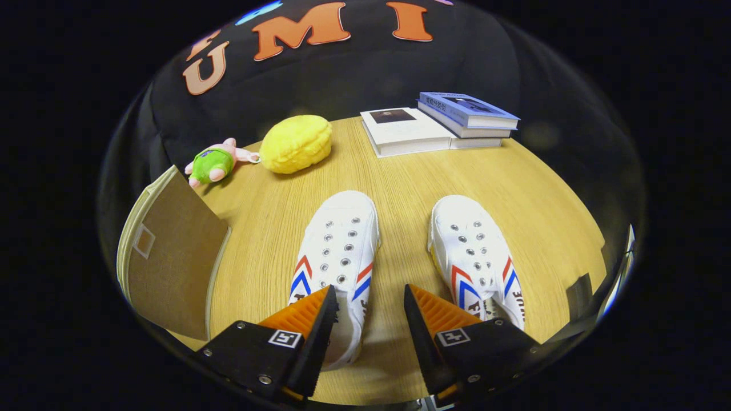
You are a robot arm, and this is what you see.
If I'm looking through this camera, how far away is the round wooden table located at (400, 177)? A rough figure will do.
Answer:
Roughly 0.31 meters.
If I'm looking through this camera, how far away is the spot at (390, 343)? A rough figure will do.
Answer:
Roughly 0.14 meters.
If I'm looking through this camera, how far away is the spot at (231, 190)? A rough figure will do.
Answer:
Roughly 0.36 meters.
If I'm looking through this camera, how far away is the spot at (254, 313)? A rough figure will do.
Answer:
Roughly 0.17 meters.
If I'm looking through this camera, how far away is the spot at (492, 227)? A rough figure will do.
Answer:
Roughly 0.17 meters.
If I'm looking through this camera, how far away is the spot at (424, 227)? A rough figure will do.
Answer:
Roughly 0.24 meters.
